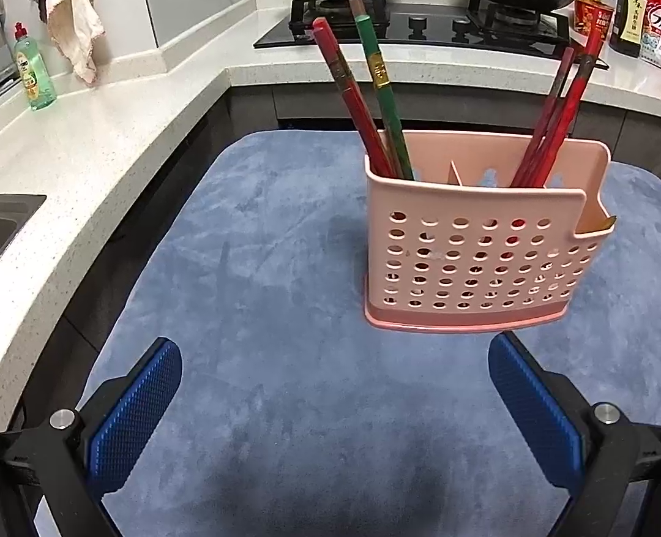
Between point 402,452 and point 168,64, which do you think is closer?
point 402,452

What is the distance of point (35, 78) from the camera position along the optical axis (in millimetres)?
580

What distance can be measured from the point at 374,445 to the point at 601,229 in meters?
0.226

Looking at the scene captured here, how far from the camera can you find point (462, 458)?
0.756 ft

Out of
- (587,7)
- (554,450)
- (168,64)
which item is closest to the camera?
(554,450)

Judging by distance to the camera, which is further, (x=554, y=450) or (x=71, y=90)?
(x=71, y=90)

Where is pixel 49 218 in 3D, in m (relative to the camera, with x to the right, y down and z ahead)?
(-0.325, -0.048, 0.344)

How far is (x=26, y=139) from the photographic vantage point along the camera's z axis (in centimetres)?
52.4

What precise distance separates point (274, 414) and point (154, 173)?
1.150 ft

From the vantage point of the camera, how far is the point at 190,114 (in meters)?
0.508

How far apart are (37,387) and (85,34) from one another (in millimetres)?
636

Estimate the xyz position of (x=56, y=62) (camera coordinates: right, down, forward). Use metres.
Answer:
(-0.638, -0.450, 0.595)

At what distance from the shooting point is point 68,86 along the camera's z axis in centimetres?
64.4

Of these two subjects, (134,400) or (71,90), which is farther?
(71,90)

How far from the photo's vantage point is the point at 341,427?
25.4 centimetres

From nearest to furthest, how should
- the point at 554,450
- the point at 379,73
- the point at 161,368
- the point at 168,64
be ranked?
the point at 554,450 < the point at 161,368 < the point at 379,73 < the point at 168,64

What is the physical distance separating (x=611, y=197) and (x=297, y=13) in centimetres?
73.3

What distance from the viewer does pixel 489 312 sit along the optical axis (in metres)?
0.281

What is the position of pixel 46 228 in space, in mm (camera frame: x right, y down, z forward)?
(-319, -35, 333)

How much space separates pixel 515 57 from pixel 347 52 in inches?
12.74

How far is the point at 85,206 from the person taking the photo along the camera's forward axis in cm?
35.1

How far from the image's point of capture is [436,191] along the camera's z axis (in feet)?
0.651

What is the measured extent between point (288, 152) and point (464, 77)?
33.9 centimetres
